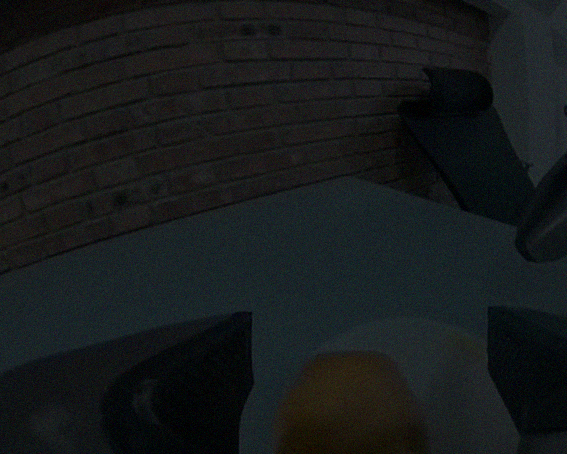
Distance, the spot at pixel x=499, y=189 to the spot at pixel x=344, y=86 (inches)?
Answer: My estimate is 24.1 inches.
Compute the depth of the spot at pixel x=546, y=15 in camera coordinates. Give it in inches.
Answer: Around 18.5 inches.
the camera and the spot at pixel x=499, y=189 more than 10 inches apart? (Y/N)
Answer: Y.
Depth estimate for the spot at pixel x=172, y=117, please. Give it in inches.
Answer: It's about 22.9 inches away.
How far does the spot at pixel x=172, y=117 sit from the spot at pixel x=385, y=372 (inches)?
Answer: Roughly 26.2 inches.
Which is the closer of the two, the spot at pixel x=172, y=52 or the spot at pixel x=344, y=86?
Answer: It looks like the spot at pixel x=172, y=52 is nearer.
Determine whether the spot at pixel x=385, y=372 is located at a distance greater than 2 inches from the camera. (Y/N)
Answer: Y.
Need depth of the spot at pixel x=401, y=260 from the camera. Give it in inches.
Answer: Its depth is about 10.6 inches.
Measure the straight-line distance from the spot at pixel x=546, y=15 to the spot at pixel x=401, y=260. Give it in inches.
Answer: Just about 63.9 inches.
